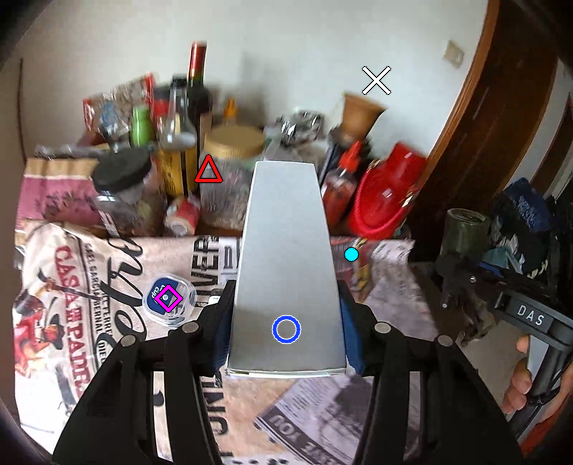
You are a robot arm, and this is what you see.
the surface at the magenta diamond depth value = 254 mm
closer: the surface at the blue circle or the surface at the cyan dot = the surface at the blue circle
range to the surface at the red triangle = 273 mm
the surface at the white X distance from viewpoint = 456 mm
